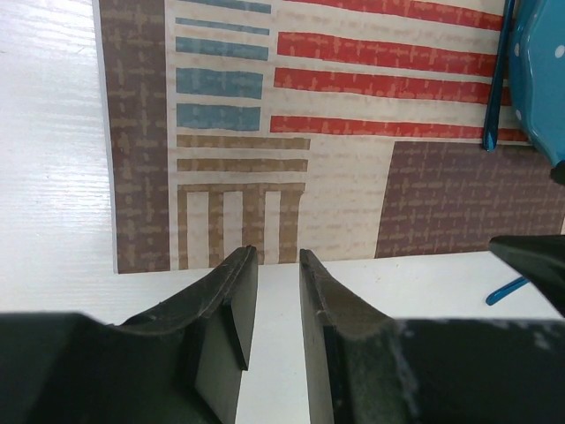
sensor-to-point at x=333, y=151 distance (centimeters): 22
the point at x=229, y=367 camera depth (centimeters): 10
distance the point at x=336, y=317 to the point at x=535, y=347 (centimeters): 5
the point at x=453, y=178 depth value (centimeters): 25
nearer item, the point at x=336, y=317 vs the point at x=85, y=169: point at x=336, y=317
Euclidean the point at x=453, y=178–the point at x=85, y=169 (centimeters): 24
